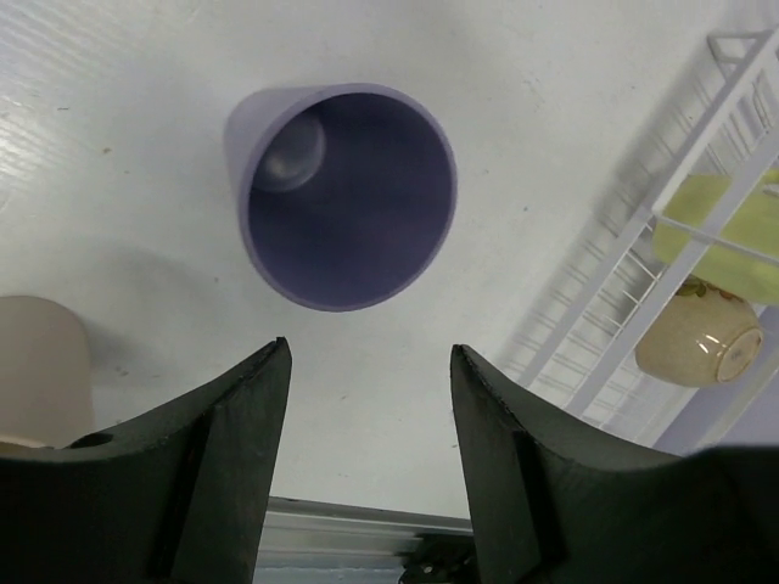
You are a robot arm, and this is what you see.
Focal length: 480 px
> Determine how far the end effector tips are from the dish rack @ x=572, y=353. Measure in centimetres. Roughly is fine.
41 centimetres
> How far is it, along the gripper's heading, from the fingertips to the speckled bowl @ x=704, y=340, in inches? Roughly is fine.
6 inches
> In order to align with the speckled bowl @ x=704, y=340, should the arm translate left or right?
Right
